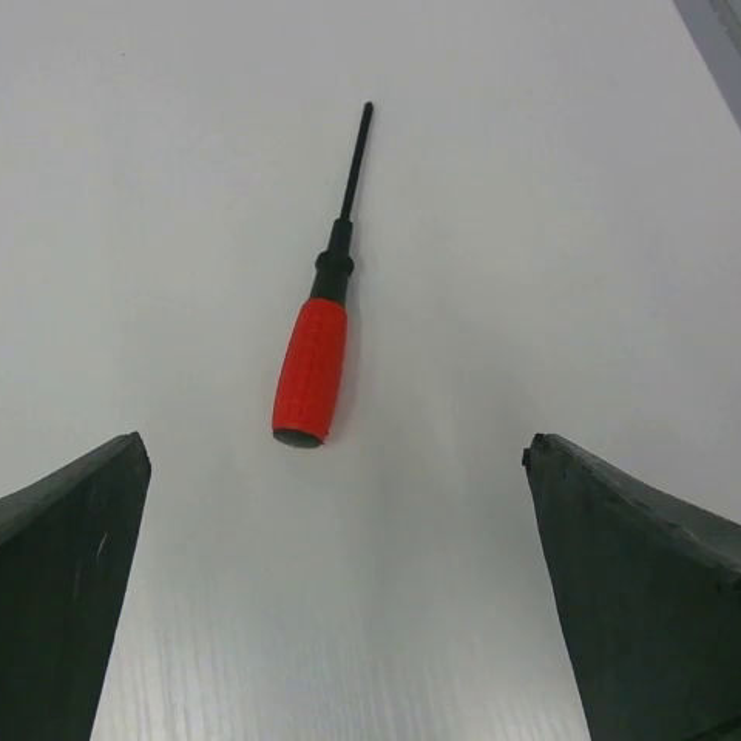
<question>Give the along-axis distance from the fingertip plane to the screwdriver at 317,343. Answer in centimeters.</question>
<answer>~8.5 centimeters</answer>
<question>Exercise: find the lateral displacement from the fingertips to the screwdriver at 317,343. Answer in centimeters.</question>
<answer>0.8 centimeters left</answer>
